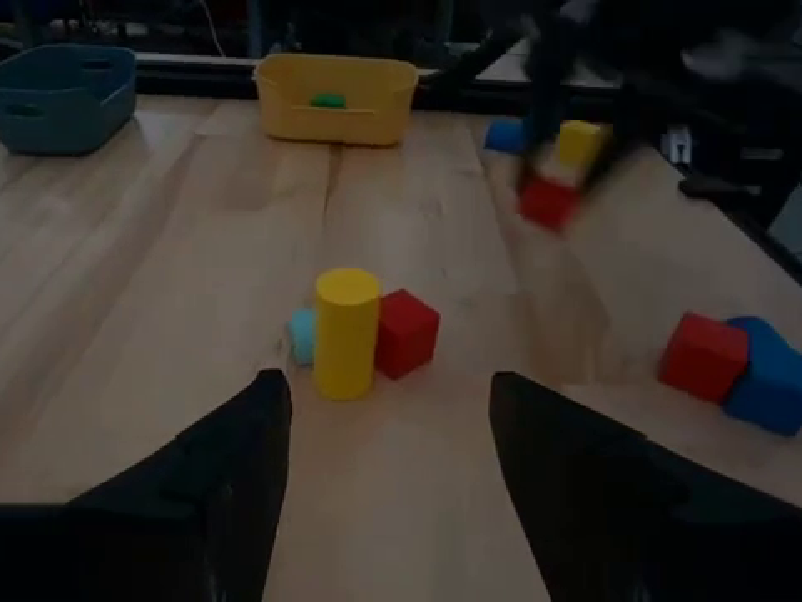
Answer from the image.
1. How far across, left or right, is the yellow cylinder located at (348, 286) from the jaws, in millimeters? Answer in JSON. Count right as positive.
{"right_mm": -11}
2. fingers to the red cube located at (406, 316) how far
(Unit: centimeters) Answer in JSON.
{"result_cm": 15.9}
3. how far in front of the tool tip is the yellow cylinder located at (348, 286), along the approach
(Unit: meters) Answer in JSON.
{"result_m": 0.128}
